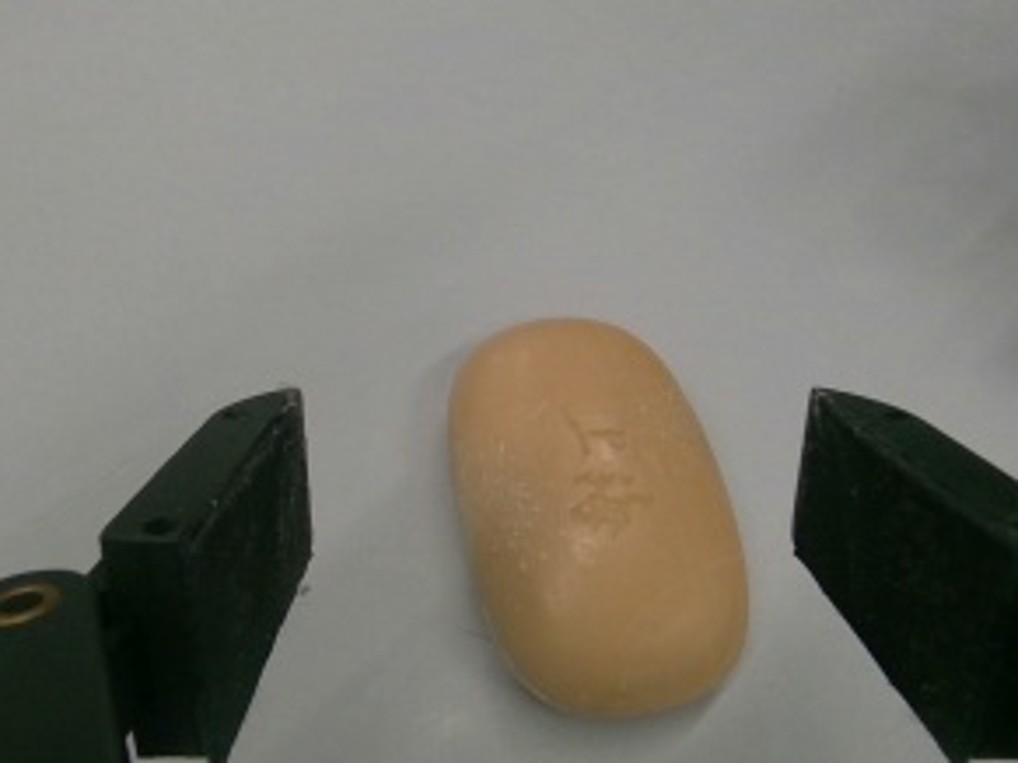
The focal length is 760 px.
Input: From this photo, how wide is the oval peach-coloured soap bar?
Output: 2.2in
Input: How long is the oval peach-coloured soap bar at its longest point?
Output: 3.4in
